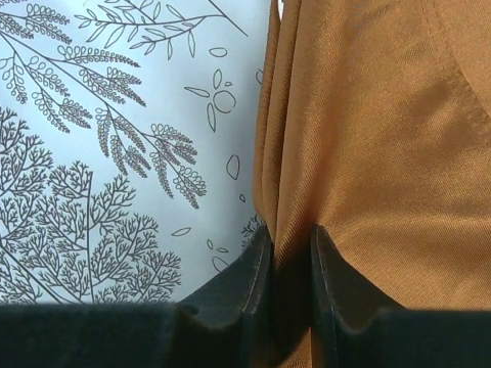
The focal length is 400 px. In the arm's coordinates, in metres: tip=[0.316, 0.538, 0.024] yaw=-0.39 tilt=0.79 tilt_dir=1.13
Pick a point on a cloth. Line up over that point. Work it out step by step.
Cloth: pixel (440, 123)
Spot straight below the gripper: (292, 236)
Gap right in the image ≈ 0.055 m
Gap up in the image ≈ 0.042 m
Image right, in the arm's axes = (cos(yaw), sin(yaw)) = (cos(-0.39), sin(-0.39)) = (0.925, -0.380)
Image up, in the arm's axes = (-sin(yaw), cos(yaw)) = (0.380, 0.925)
Move = gap right × image right + gap up × image up = 0.055 × (0.925, -0.380) + 0.042 × (0.380, 0.925) = (0.067, 0.018) m
Goal = tip + move = (0.316, 0.538) + (0.067, 0.018) = (0.383, 0.556) m
Distance to move = √(0.067² + 0.018²) = 0.069 m
Already lined up (within 0.02 m)? 0.069 ≥ 0.02, so no
